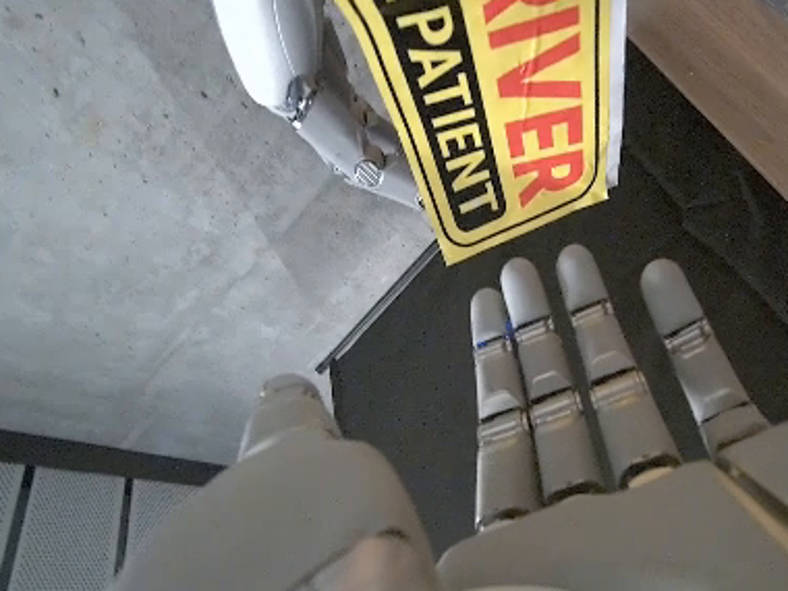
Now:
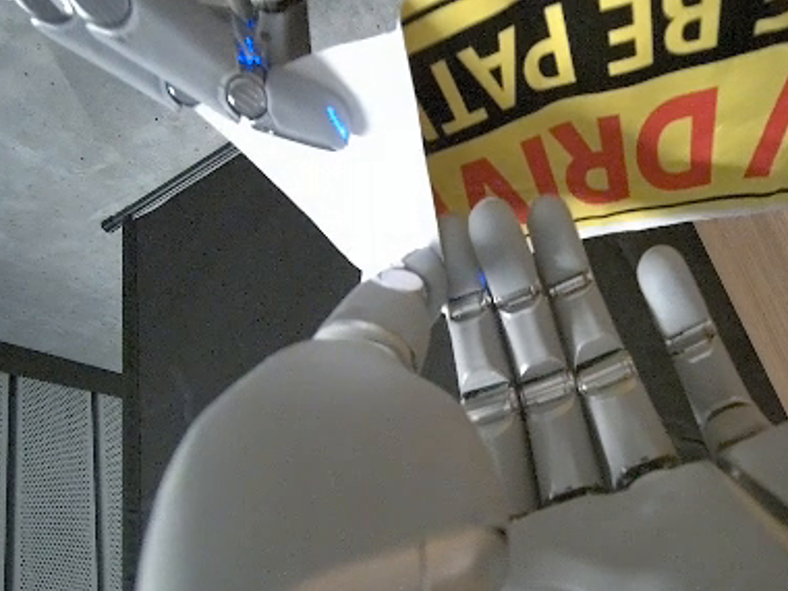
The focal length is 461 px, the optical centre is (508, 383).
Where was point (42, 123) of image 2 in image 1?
[277, 307]
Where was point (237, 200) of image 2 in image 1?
[405, 325]
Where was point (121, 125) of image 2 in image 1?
[323, 294]
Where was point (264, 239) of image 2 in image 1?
[427, 353]
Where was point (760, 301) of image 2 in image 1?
out of view
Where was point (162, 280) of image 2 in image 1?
[359, 403]
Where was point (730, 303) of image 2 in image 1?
out of view
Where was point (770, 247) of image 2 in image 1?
out of view
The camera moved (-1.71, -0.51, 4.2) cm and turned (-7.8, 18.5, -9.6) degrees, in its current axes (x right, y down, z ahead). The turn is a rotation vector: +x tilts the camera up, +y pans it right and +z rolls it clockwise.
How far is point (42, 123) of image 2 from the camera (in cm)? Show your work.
Match in image 1: (277, 307)
Lens distortion: small, but non-square pixels can throw off triangulation
Depth by eye ≈ 77.8 cm
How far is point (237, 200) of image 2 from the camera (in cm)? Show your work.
Match in image 1: (405, 325)
Lens distortion: small, but non-square pixels can throw off triangulation
Depth by eye ≈ 78.3 cm
